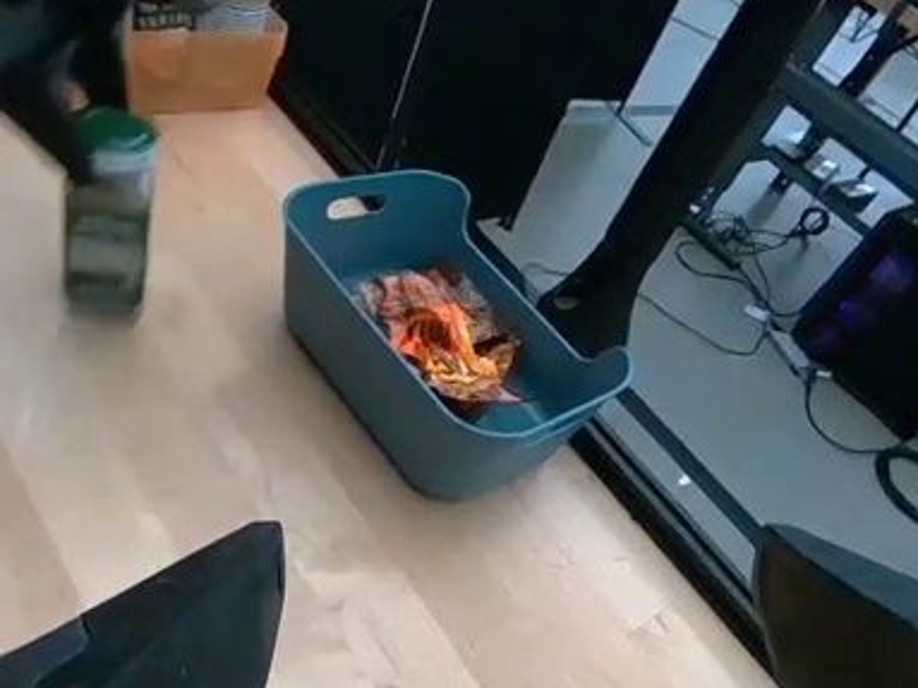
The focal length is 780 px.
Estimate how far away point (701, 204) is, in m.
2.778
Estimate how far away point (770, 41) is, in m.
1.516
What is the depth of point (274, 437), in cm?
43.3
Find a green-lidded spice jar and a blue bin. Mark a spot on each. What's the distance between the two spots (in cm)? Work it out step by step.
Green-lidded spice jar: at (109, 207), depth ≈ 39.4 cm
Blue bin: at (459, 459), depth ≈ 39.8 cm
Difference in the image plane ≈ 22.0 cm
Depth difference = 39.8 − 39.4 = 0.4 cm
Distance = √(difference in the image plane² + depth difference²) = √(22.0² + 0.4²) = 22.0 cm
